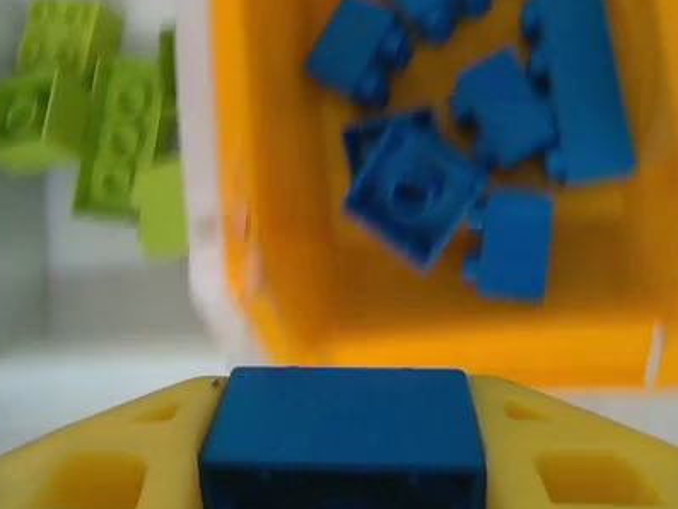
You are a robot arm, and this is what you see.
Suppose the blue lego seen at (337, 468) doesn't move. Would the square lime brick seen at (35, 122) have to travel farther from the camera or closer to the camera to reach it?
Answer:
Closer
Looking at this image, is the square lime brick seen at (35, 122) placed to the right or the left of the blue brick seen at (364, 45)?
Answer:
Left
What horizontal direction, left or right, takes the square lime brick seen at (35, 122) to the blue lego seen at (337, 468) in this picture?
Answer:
Right
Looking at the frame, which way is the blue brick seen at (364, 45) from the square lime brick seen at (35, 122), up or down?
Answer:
Up
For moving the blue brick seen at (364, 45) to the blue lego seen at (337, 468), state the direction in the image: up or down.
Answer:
Down
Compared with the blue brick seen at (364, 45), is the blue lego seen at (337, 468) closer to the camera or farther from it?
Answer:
Closer
